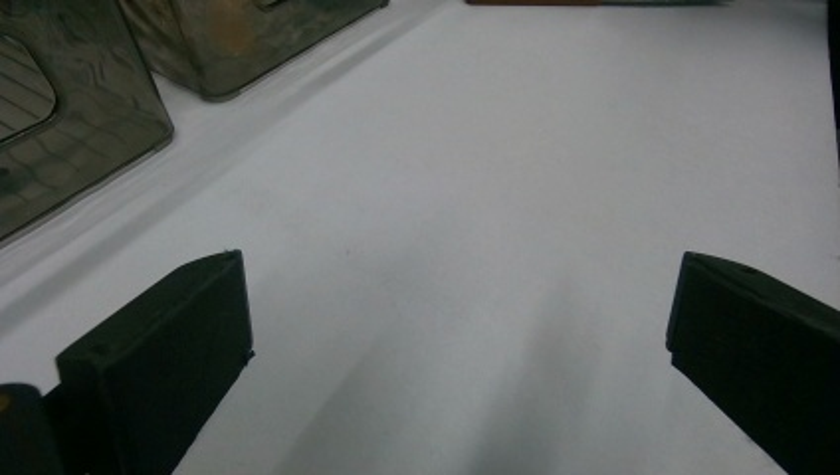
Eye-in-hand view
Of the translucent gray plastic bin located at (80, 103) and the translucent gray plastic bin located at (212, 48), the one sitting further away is the translucent gray plastic bin located at (212, 48).
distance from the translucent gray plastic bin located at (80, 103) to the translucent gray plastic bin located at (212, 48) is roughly 60 millimetres
